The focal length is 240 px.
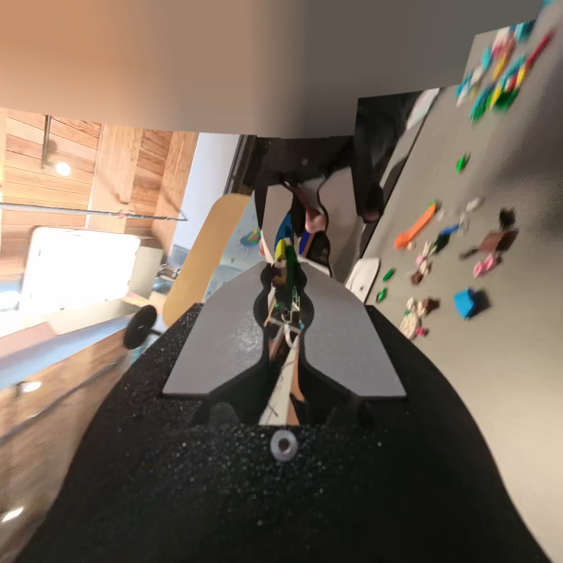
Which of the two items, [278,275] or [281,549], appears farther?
[278,275]

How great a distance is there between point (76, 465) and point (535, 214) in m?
0.247

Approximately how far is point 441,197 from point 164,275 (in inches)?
158.04

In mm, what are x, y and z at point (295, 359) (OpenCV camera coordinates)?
(36, 196, 598)

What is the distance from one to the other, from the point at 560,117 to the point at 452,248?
108 millimetres

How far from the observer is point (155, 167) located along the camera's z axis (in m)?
3.673

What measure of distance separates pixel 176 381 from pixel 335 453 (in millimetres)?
45

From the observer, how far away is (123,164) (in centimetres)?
272.0

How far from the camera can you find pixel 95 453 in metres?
0.051

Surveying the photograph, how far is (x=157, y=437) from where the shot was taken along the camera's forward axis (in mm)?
54

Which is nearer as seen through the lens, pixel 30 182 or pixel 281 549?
pixel 281 549

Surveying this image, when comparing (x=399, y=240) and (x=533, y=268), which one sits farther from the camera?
(x=399, y=240)

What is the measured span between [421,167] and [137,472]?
48.6 cm

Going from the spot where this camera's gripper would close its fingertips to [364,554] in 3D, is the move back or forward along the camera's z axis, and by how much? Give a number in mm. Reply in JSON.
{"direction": "back", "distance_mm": 107}

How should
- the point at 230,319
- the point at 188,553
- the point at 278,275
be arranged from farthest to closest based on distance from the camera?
the point at 278,275 > the point at 230,319 > the point at 188,553

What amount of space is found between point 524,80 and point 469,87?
0.116m

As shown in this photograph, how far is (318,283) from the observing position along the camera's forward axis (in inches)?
4.22

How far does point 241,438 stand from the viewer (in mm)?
51

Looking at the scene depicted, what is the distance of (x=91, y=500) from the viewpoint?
4.4 centimetres

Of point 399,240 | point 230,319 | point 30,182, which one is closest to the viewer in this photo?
point 230,319

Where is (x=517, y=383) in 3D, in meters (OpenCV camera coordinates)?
(0.126, 0.054, 0.126)

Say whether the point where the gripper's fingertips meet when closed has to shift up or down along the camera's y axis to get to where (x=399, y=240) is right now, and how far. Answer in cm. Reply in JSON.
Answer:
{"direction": "up", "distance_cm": 4.8}

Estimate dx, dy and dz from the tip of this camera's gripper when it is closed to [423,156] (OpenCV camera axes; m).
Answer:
(0.241, -0.202, 0.257)

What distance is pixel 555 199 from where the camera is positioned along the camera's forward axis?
0.475ft

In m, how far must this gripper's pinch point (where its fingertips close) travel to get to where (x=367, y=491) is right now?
0.112

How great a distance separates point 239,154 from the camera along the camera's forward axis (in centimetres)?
387.7

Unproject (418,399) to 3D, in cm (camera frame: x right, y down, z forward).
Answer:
(3.6, 3.1, 6.2)
